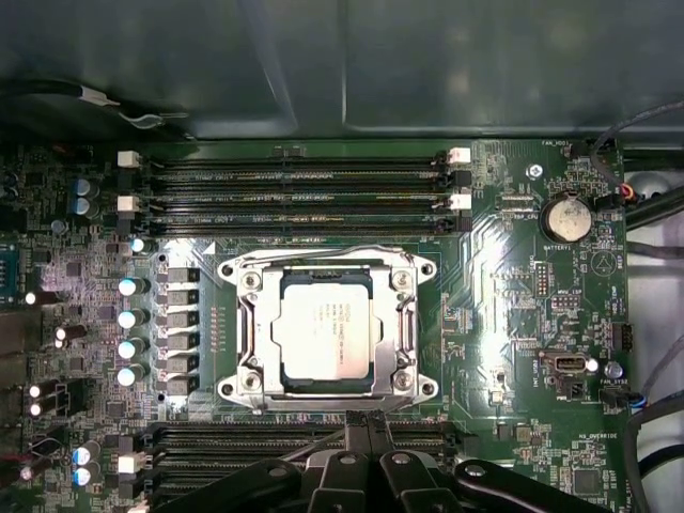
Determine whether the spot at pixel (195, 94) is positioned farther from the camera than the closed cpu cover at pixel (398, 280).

No.

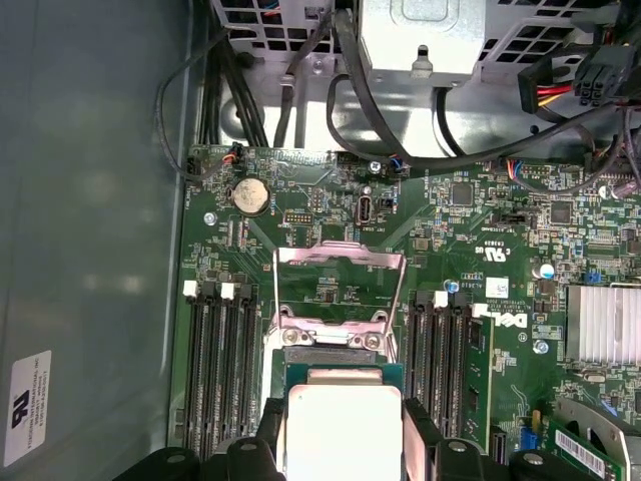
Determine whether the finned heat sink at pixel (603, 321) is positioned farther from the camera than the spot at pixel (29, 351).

Yes.

